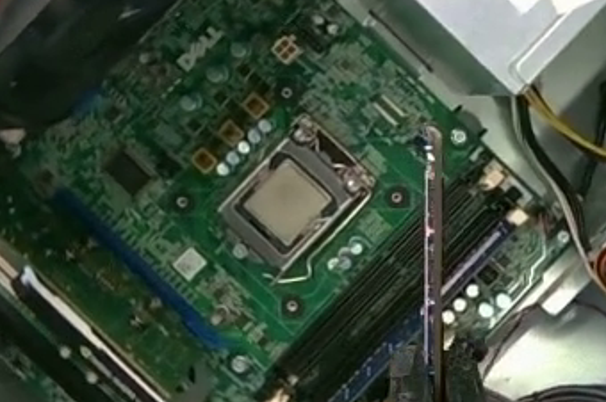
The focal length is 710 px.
- Would the processor socket make it through a 5.1 centimeters-wide passage? Yes or no?
- No
- How far off is the processor socket from whoever took this picture (centimetres)?
- ~34.4 centimeters
